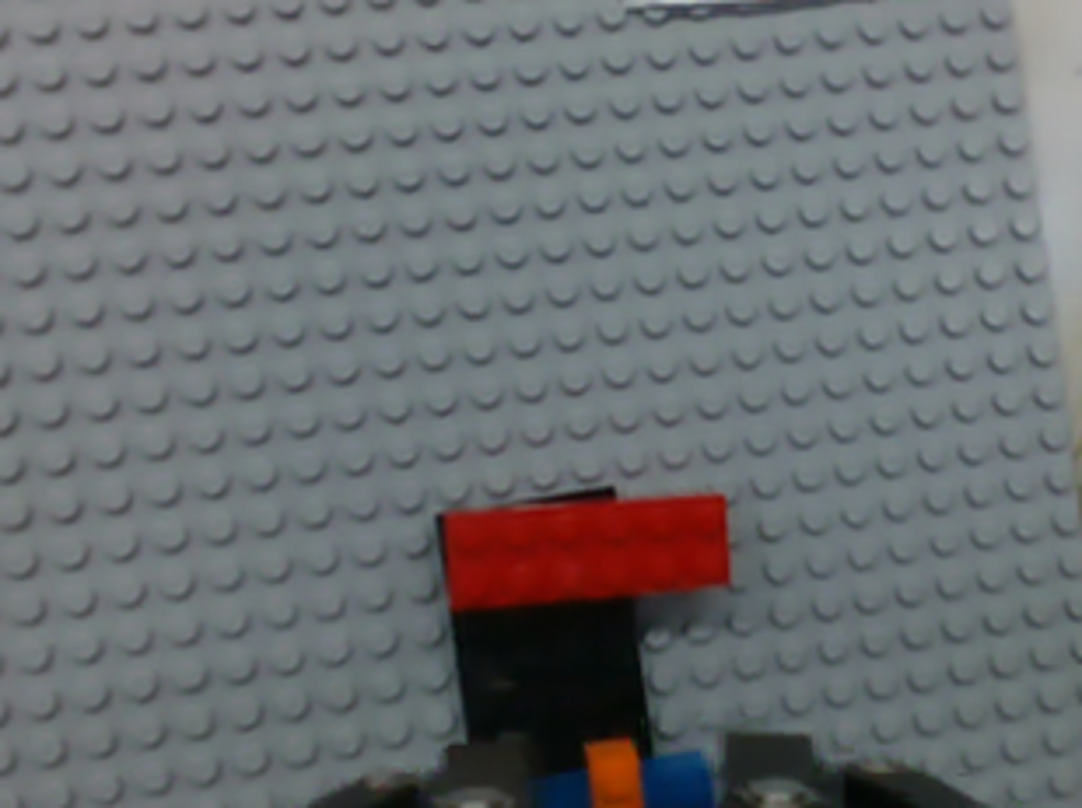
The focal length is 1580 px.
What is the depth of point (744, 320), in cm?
28.7
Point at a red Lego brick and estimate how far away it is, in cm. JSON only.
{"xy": [586, 550], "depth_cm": 26.9}
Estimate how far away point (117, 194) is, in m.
0.27
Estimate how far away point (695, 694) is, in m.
0.29
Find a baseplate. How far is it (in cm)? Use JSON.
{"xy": [159, 222], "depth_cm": 27.0}
